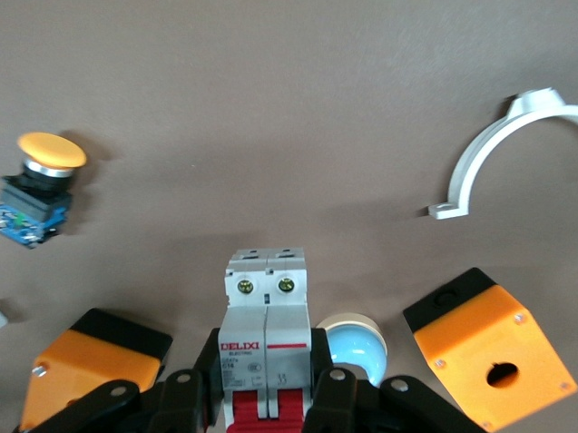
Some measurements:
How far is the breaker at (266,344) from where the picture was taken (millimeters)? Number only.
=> 136
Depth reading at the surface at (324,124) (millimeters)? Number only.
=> 252
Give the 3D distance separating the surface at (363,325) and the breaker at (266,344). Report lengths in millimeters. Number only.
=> 164
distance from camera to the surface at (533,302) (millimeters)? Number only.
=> 284
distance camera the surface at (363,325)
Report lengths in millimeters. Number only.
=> 280
